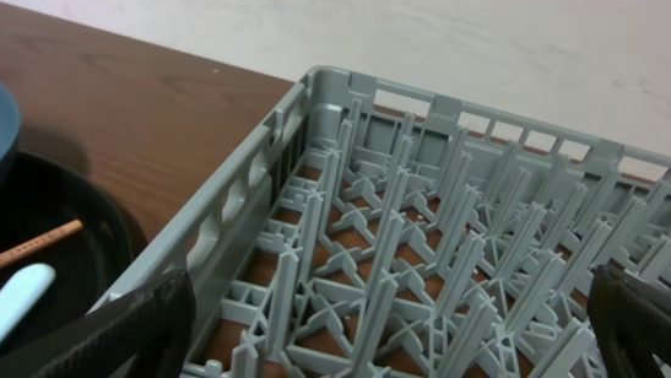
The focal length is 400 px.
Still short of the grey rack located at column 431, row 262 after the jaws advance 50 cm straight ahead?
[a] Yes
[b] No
[b] No
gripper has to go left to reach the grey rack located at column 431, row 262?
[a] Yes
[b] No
[b] No
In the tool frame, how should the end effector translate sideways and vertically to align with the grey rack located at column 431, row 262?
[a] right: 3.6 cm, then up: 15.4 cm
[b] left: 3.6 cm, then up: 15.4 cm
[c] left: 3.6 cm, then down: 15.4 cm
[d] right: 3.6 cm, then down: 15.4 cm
[d] right: 3.6 cm, then down: 15.4 cm
